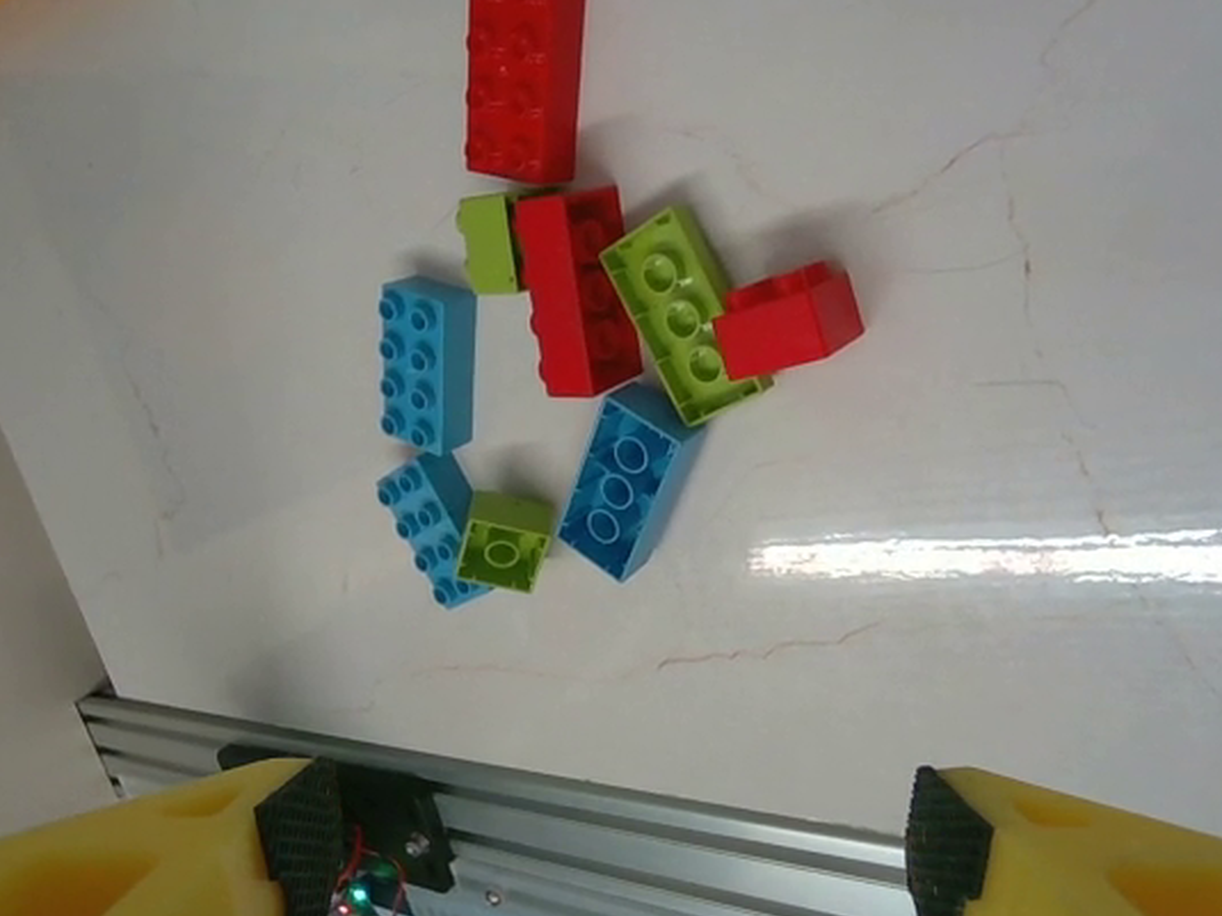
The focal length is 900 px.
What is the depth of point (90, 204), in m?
0.464
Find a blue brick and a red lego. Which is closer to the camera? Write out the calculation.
Blue brick: at (425, 346), depth ~ 34.0 cm
Red lego: at (528, 5), depth ~ 26.9 cm
Depths: 26.9 < 34.0
Closer to the camera: red lego
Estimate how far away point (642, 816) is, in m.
0.399
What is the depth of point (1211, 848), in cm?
7.1
